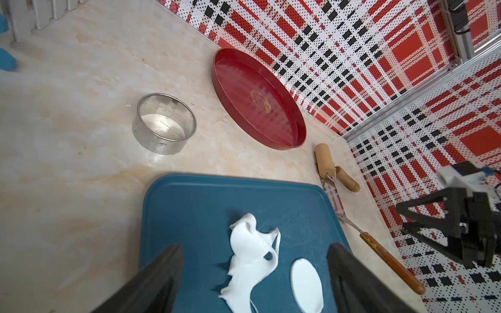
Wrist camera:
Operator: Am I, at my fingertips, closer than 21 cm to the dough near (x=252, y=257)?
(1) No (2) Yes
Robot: 2
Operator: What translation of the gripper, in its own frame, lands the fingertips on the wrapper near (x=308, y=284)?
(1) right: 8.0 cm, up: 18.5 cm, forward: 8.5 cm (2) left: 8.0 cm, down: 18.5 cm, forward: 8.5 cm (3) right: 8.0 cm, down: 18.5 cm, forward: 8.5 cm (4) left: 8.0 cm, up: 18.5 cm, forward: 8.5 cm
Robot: 3
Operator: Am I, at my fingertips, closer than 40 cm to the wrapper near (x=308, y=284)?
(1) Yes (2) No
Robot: 1
